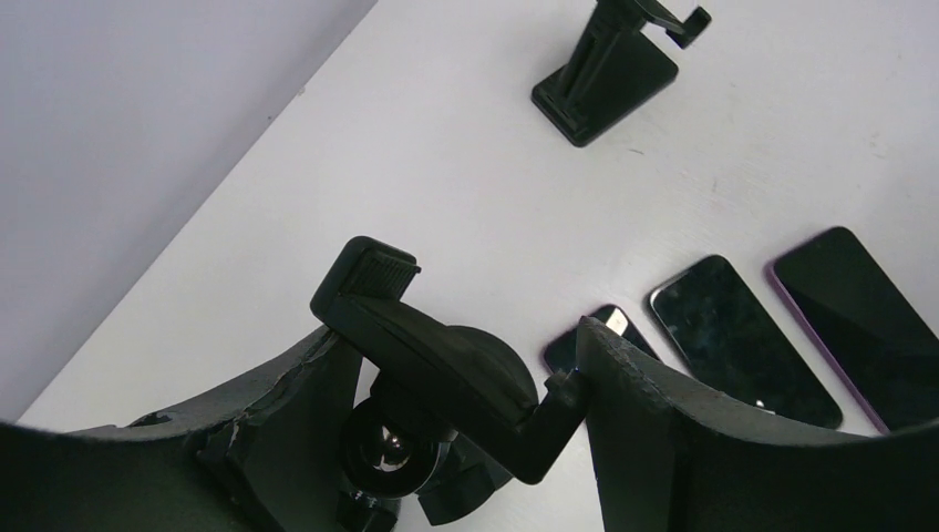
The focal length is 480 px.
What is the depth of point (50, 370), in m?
0.403
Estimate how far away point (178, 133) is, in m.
0.389
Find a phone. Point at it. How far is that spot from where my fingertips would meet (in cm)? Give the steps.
Where the fingertips would meet: at (470, 331), depth ≈ 14.9 cm
Phone: at (875, 340), depth ≈ 34.2 cm
Forward = object depth - fingertip depth = 34.2 - 14.9 = 19.3 cm
Right of the fingertips ≈ 29.0 cm
Down from the fingertips ≈ 3.2 cm
Straight-line distance = sqrt(forward^2 + right^2 + down^2) = sqrt(19.3^2 + 29.0^2 + 3.2^2) = 35.0 cm
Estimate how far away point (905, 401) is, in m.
0.331
